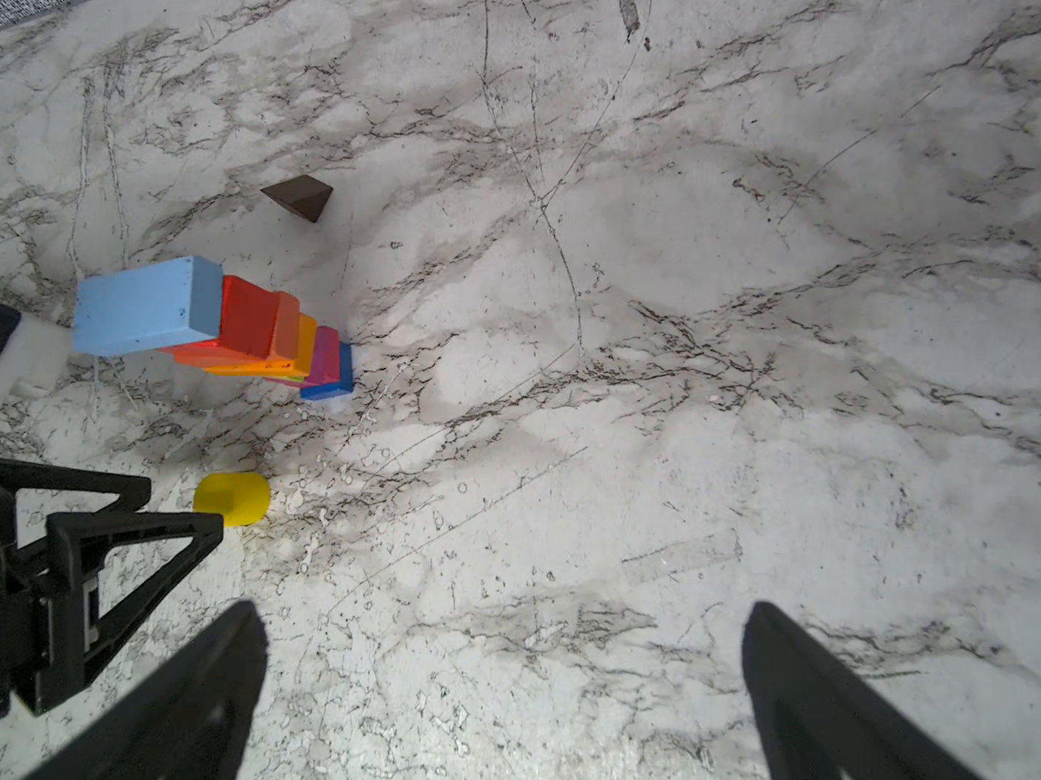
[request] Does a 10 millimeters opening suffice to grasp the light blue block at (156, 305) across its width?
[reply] Nope
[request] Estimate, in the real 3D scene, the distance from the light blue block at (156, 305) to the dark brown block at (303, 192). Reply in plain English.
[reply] Close to 169 millimeters.
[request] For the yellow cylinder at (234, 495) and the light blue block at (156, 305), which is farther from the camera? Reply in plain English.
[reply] Farther: the yellow cylinder
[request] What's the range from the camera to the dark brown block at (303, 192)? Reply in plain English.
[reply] Approximately 337 millimeters.
